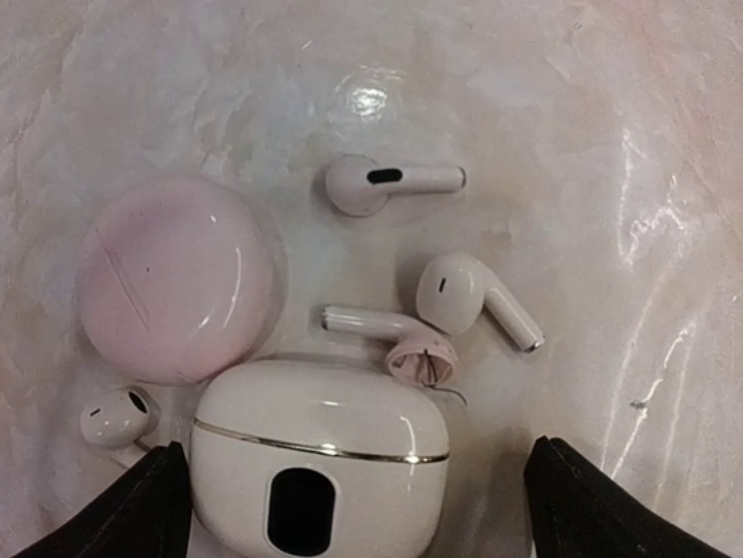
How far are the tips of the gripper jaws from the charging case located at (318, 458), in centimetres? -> 1.9 centimetres
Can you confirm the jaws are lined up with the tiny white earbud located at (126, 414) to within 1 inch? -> nope
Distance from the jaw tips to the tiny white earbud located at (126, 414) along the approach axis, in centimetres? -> 0.8 centimetres
